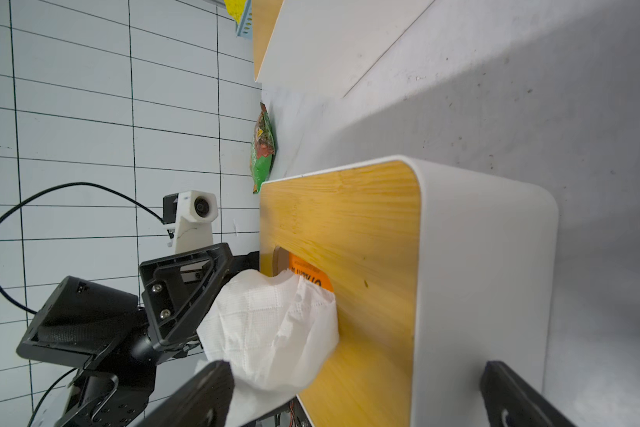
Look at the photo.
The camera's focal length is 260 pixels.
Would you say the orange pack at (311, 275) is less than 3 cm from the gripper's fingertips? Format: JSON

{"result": false}

